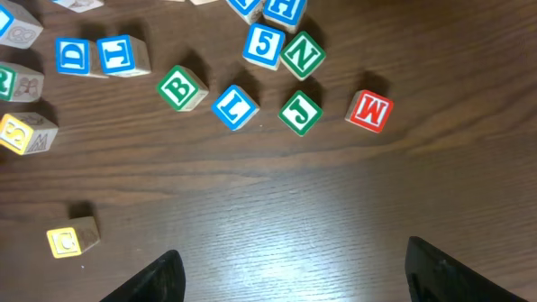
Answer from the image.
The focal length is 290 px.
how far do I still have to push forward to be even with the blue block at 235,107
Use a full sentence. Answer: To be level with the blue block at 235,107, the gripper must still advance 185 mm.
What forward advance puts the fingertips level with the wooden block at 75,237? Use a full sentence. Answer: To be level with the wooden block at 75,237, the gripper must still advance 159 mm.
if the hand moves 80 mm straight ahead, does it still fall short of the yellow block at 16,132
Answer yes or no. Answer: yes
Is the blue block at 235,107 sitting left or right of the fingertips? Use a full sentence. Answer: Measured against the claw, the blue block at 235,107 lies left.
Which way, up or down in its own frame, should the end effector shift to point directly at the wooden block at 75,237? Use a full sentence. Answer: In gripper coordinates, the vertical direction toward the wooden block at 75,237 is down.
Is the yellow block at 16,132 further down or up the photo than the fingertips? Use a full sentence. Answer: The yellow block at 16,132 is further up in the photo.
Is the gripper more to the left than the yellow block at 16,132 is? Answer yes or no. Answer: no
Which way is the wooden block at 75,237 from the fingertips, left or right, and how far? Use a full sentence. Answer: Measured left/right from the fingertips, the wooden block at 75,237 sits 212 mm left.
